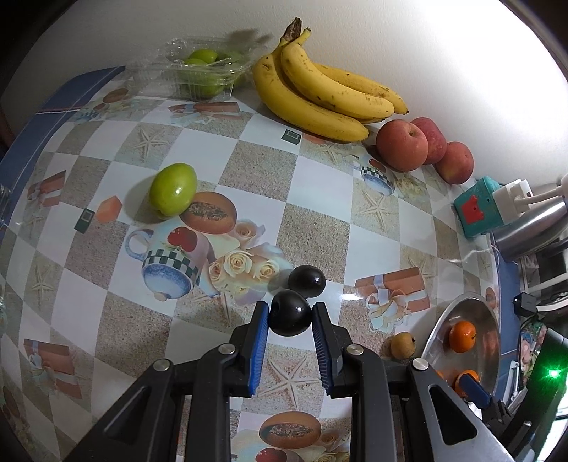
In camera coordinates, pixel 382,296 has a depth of 19.6 cm.
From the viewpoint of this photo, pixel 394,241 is 22.0 cm away.
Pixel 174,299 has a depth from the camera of 15.2 cm.
